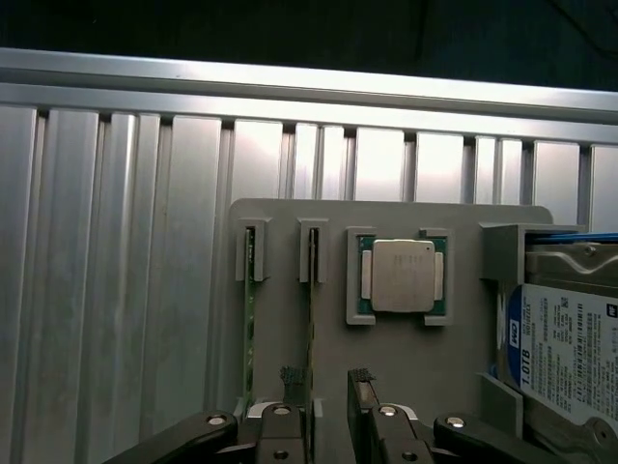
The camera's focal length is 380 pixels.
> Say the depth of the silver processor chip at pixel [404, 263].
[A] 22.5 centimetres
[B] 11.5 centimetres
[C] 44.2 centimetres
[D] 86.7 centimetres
A
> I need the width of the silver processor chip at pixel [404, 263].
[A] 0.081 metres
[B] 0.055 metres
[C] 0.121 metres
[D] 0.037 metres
D
